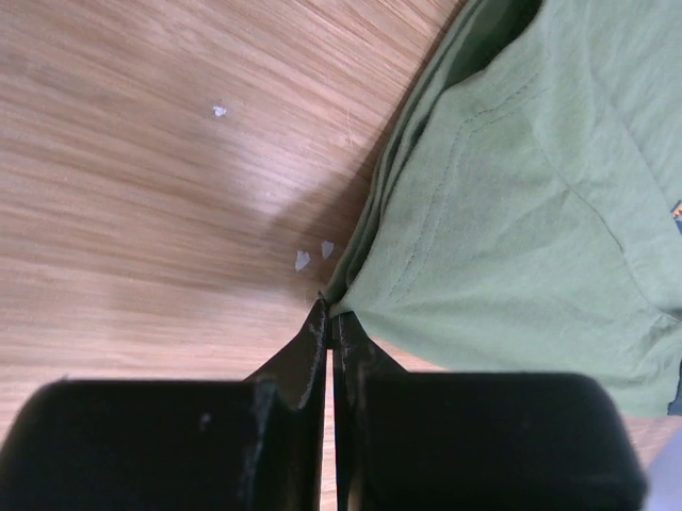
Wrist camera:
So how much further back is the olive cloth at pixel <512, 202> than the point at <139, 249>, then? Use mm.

54

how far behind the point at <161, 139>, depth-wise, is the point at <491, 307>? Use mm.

85

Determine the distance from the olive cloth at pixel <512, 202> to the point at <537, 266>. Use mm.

45

